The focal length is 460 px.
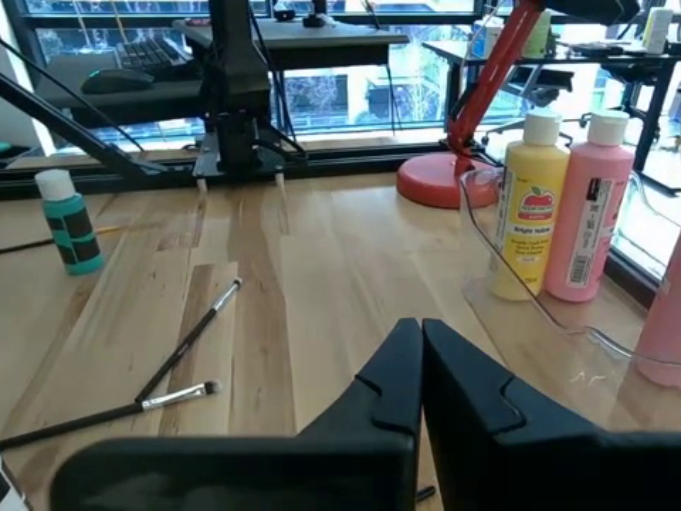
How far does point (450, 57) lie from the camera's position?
2381 mm

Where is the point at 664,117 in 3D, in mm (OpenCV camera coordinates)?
(2532, -1083, 3355)

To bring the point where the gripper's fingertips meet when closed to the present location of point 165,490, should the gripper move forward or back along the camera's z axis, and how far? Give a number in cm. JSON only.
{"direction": "back", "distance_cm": 7.1}

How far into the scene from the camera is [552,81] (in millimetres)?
3099

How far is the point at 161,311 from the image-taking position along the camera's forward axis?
1.378ft

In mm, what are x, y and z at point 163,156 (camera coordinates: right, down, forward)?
(-276, -156, 751)

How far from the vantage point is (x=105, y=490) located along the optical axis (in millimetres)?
37

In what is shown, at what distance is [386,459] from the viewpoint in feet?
0.111

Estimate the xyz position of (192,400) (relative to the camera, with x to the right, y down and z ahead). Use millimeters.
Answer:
(-102, 101, 328)

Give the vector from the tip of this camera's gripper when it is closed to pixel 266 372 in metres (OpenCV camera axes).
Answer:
(-0.075, 0.068, 0.240)

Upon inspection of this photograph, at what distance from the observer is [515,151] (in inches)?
13.73

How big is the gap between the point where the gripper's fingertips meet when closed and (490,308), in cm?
31.7

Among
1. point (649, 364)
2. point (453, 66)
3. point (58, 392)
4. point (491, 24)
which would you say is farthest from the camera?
point (453, 66)

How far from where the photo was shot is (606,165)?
333 mm

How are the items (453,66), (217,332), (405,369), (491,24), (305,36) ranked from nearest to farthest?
(405,369) → (217,332) → (305,36) → (491,24) → (453,66)

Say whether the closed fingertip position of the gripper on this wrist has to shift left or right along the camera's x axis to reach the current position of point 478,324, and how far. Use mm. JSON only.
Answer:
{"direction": "right", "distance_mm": 98}

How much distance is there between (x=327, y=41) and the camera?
1.075 metres

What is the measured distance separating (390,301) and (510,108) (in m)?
3.353

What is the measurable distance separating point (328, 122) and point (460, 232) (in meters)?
3.141

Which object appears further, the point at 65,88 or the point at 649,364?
the point at 65,88

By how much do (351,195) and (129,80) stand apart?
22.57 inches

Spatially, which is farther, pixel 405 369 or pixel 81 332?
pixel 81 332

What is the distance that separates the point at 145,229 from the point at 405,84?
10.413ft

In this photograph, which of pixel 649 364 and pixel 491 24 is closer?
pixel 649 364

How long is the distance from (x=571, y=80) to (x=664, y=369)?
134.25 inches

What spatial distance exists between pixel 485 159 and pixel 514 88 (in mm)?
2982

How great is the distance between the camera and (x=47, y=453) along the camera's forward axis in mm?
298
